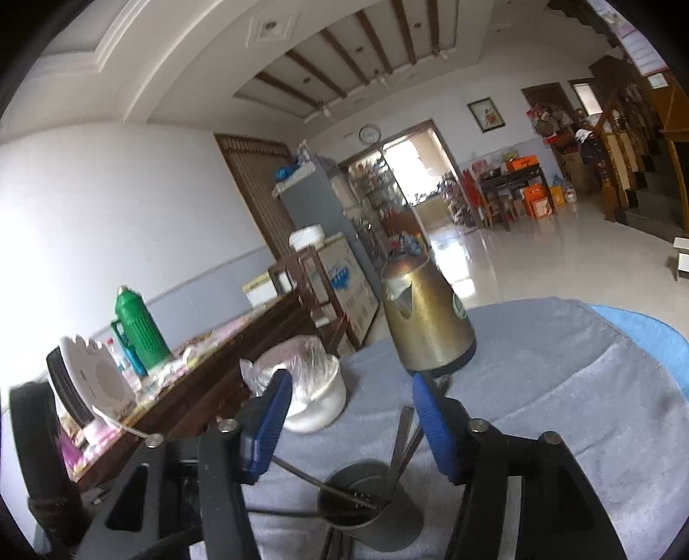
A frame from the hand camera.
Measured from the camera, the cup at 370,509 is 0.19m away.
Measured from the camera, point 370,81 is 2.78m away.
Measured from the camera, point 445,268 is 2.95m away.
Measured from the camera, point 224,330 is 0.84m away.
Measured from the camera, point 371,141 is 3.88m away.
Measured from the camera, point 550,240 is 2.11m away.
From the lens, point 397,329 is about 0.46m away.
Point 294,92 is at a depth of 2.39m.
